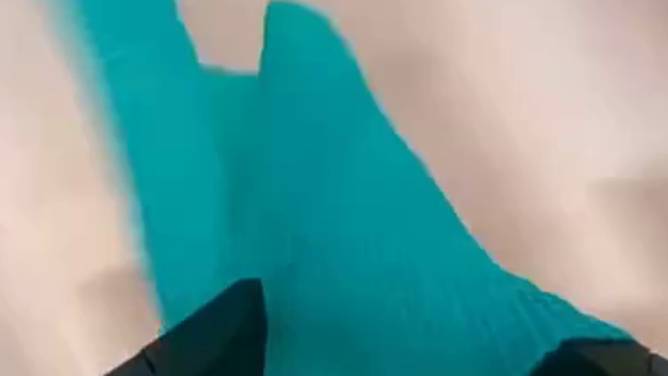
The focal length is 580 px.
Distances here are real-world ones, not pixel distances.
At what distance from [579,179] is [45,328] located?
0.958 feet

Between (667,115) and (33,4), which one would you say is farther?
(33,4)

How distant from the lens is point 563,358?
0.258 feet

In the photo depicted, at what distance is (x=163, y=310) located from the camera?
304 mm

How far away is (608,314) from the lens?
0.270 metres

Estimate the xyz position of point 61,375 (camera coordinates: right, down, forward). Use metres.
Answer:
(-0.152, 0.104, 0.313)

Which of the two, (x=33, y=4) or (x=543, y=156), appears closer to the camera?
(x=543, y=156)

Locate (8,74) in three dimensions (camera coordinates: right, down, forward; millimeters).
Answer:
(-187, -65, 328)

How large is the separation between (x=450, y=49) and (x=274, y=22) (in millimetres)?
90

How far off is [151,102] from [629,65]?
0.240m

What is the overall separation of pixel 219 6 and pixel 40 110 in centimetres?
11.8

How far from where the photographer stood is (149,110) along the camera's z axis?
312 millimetres

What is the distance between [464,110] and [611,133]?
0.224 feet

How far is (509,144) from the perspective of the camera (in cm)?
28.0

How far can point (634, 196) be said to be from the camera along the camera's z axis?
0.886 ft

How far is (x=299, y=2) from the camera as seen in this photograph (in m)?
0.300

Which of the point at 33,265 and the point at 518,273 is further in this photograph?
the point at 33,265

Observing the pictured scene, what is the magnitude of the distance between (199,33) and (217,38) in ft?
0.035

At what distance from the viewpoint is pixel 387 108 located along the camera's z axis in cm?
29.0

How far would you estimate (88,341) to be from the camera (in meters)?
0.311

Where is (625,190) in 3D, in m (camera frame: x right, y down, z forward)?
(0.136, 0.001, 0.271)
